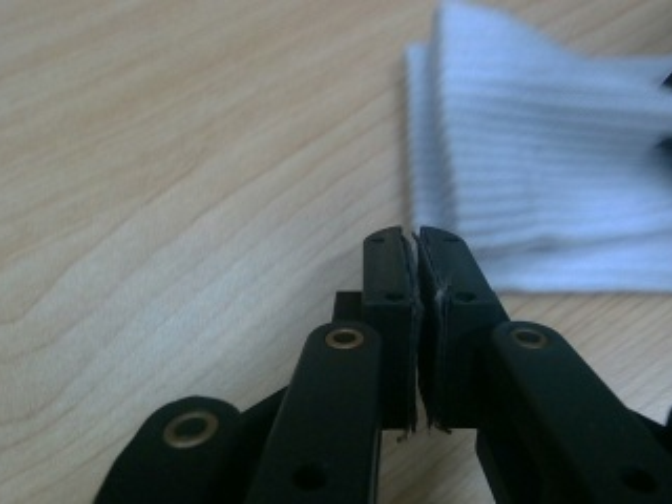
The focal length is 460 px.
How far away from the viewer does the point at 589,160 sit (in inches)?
4.47

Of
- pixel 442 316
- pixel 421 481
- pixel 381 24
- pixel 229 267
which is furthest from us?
pixel 381 24

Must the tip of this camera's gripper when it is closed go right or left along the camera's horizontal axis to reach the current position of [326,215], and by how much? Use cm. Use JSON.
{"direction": "left", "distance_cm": 2.0}

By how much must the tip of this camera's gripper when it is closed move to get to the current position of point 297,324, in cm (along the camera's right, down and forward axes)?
(-2.7, 1.1, 0.1)

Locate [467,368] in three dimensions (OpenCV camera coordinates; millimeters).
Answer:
(22, 19, 73)

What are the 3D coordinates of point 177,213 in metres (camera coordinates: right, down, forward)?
(-0.043, -0.011, 0.126)

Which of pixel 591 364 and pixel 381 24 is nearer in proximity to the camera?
pixel 591 364

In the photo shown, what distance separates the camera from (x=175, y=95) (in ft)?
0.460

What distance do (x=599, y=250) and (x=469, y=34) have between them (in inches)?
2.45

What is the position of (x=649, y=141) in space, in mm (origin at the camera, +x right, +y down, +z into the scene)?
(80, -28, 110)

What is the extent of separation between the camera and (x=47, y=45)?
152 millimetres

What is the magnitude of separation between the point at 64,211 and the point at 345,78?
0.289 ft

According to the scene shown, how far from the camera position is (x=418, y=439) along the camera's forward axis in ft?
0.327

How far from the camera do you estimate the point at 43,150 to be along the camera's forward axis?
13.7 centimetres

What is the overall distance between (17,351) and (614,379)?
14.3cm

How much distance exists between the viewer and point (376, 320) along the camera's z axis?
0.074m

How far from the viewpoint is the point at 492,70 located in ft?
0.348

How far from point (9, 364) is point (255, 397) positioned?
61 mm

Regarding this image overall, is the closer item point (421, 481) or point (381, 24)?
point (421, 481)

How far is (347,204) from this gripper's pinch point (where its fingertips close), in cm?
2.7

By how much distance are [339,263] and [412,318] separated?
45 millimetres

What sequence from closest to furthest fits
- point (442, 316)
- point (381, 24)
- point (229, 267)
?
point (442, 316) → point (229, 267) → point (381, 24)

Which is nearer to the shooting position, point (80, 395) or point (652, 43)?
point (80, 395)

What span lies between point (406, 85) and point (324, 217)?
0.049 meters

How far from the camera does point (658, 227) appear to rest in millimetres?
109

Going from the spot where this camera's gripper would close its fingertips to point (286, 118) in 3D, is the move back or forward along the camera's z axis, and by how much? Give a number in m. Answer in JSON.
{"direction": "forward", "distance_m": 0.022}

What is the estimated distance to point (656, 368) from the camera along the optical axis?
0.330ft
